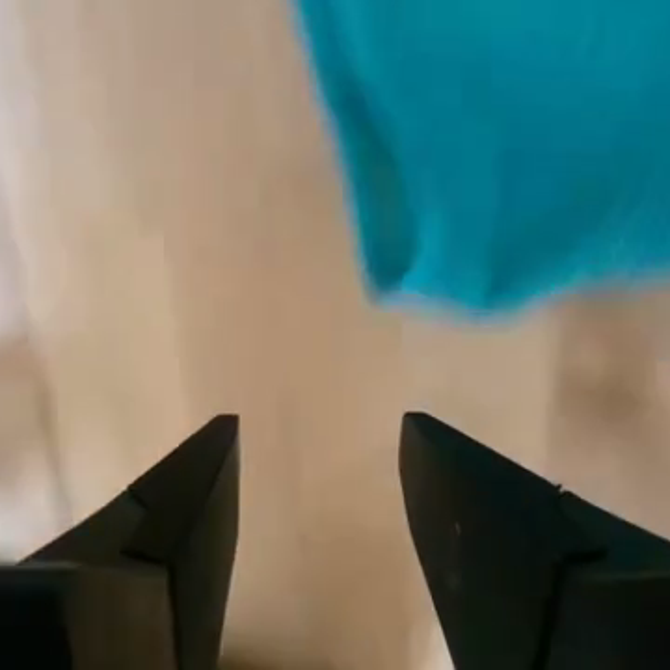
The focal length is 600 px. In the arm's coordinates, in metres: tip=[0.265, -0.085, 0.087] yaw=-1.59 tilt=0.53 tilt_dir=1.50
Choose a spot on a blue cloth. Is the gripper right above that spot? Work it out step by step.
Blue cloth: pixel (594, 142)
Where the gripper would land: (448, 317)
Gap right in the picture: about 0.033 m
Gap up in the picture: about 0.053 m
Picture right, in the arm's axes = (cos(yaw), sin(yaw)) = (cos(-1.59), sin(-1.59)) = (-0.019, -1.000)
Picture up, in the arm's axes = (-sin(yaw), cos(yaw)) = (1.000, -0.019)
Move = gap right * picture right + gap up * picture up = 0.033 * (-0.019, -1.000) + 0.053 * (1.000, -0.019) = (0.052, -0.034) m
Goal = tip + move = (0.265, -0.085) + (0.052, -0.034) = (0.317, -0.119) m
Length of the move = sqrt(0.052^2 + (-0.034)^2) = 0.062 m
Lined up (within 0.02 m)? 0.062 >= 0.02, so no
